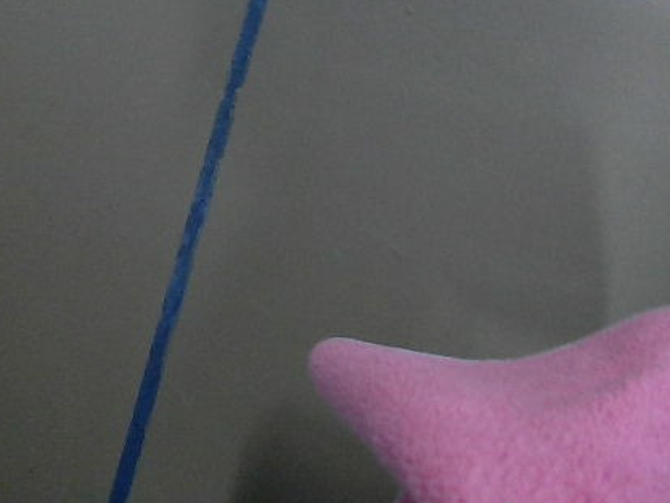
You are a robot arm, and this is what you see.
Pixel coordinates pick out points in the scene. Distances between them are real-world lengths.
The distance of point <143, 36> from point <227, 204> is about 10 cm.
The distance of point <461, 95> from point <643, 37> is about 9 cm.
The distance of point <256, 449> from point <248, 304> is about 7 cm.
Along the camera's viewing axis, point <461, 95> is 37 cm out.
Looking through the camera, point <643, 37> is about 35 cm away.
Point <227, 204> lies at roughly 39 cm from the camera.
